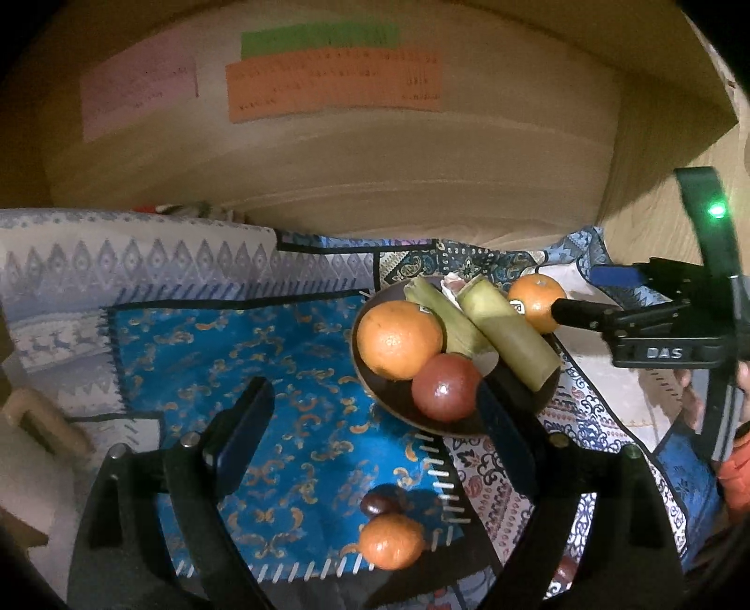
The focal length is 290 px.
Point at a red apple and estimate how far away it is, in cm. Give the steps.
Position in the image: (446, 387)
Edge pixels: (437, 421), (453, 353)
Apparent size = √((453 − 437)² + (421 − 353)²) = 70 px
Actual size ≈ 4.7 cm
Distance from the camera = focal length × actual size / apparent size = 290 × 4.7 / 70 = 19.5 cm
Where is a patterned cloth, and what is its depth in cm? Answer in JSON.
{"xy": [281, 366], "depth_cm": 24.0}
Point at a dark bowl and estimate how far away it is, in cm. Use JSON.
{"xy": [392, 397], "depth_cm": 20.6}
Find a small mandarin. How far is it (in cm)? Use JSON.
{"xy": [392, 540], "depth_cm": 11.4}
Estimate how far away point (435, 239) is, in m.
0.336
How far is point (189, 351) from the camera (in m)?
0.189
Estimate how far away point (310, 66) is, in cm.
18.8
